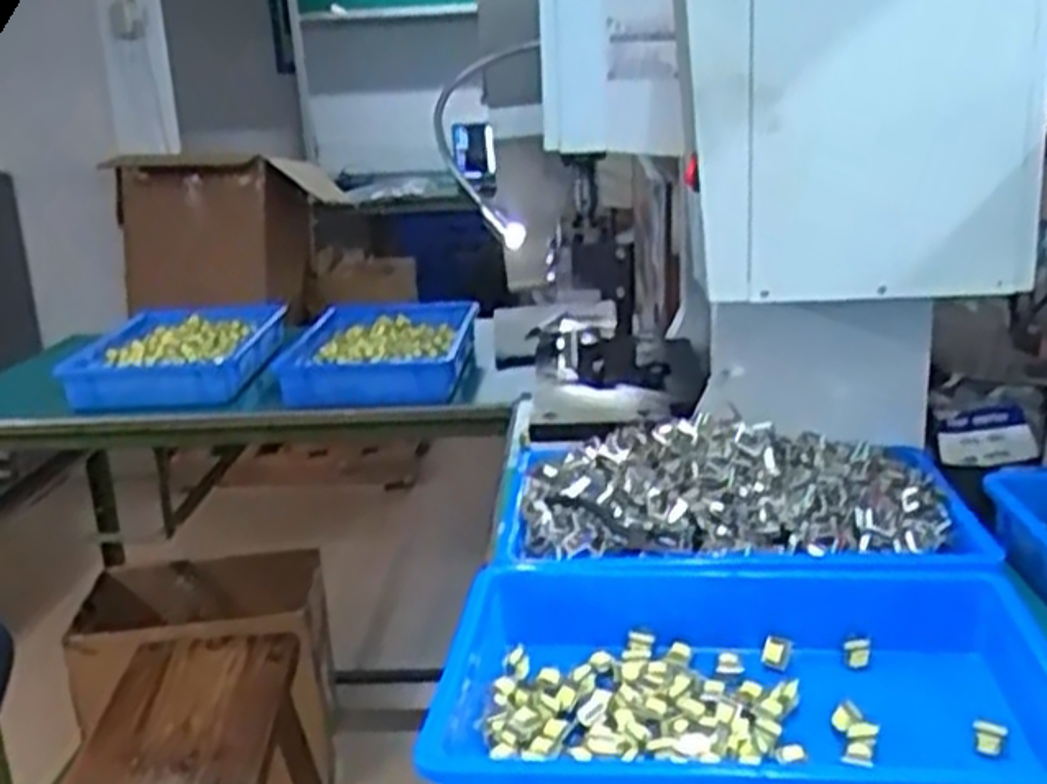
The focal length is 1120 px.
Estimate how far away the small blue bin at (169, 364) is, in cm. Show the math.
Edges: (56, 366), (276, 351)
True size ~ 32.8 cm
Size in the image = sqrt((276 - 56)**2 + (366 - 351)**2) = 221 px
Depth = focal length * true size / size in the image = 1120 * 32.8 / 221 = 166.2 cm
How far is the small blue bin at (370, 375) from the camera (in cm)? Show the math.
Edges: (274, 361), (473, 354)
True size ~ 29.4 cm
Size in the image = sqrt((473 - 274)**2 + (361 - 354)**2) = 199 px
Depth = focal length * true size / size in the image = 1120 * 29.4 / 199 = 165.5 cm
